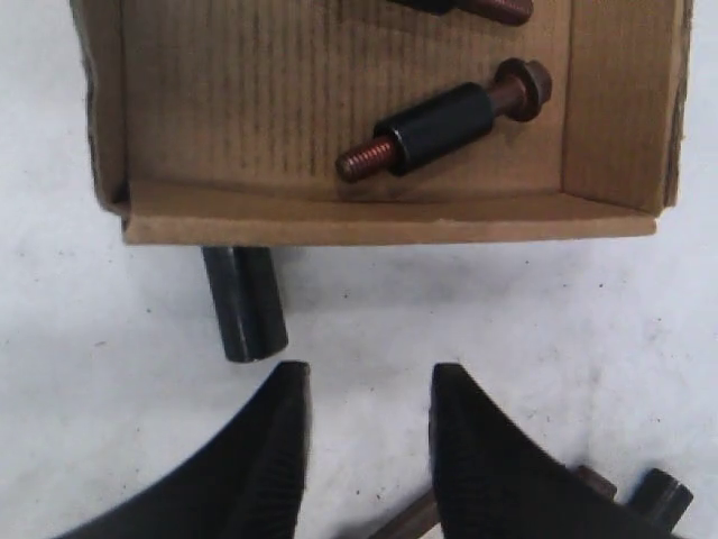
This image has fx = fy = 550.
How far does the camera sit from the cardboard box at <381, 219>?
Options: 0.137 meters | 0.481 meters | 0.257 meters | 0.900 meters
0.137 meters
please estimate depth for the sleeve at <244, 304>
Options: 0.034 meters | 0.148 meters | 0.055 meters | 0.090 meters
0.148 meters
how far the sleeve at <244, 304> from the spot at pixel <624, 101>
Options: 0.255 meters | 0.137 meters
0.137 meters
